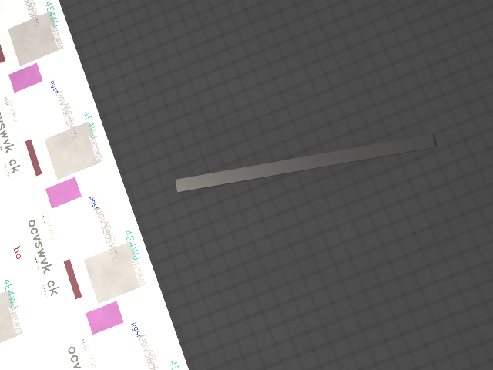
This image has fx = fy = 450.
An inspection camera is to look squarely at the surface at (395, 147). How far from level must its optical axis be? 90°
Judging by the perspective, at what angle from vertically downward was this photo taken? 9°
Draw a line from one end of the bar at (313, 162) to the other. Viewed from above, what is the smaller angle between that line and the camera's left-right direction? 9°
